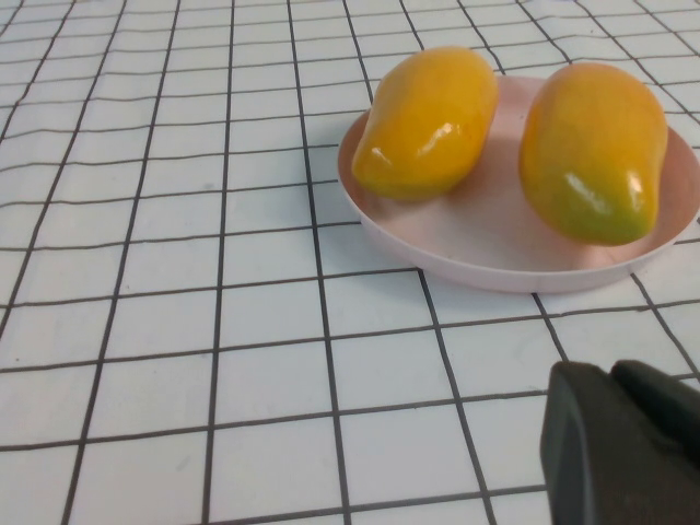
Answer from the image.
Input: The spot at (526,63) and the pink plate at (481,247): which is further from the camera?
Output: The spot at (526,63) is farther.
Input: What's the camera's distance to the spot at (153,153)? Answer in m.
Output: It's roughly 0.406 m from the lens.
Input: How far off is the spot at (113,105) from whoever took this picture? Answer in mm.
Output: It's 454 mm away.
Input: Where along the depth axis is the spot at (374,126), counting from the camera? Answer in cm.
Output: Roughly 32.6 cm from the viewpoint.
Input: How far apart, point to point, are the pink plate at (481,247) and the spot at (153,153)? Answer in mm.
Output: Looks like 210 mm.
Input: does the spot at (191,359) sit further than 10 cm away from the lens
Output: yes
